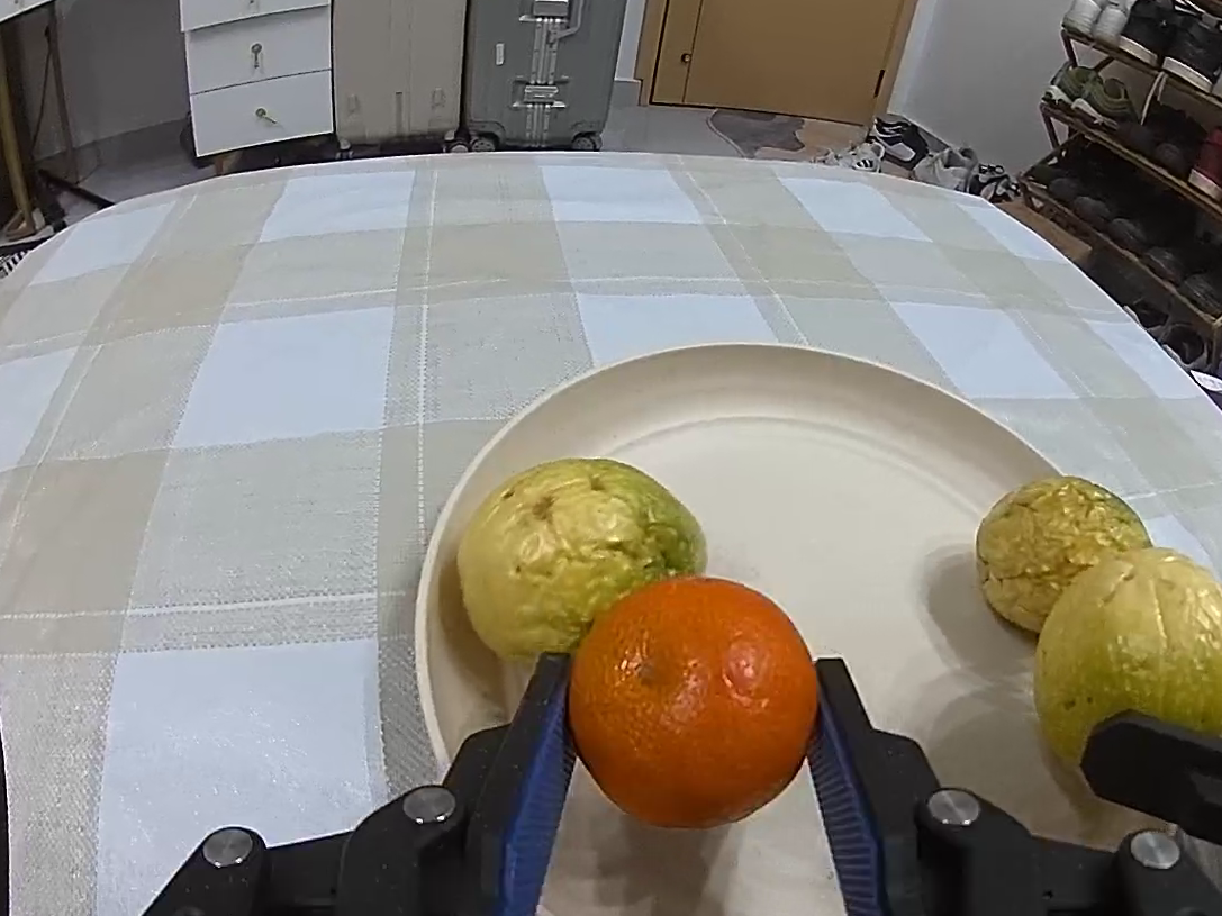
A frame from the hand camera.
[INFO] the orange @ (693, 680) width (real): 3.8 cm.
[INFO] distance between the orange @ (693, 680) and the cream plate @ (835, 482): 12.6 cm.
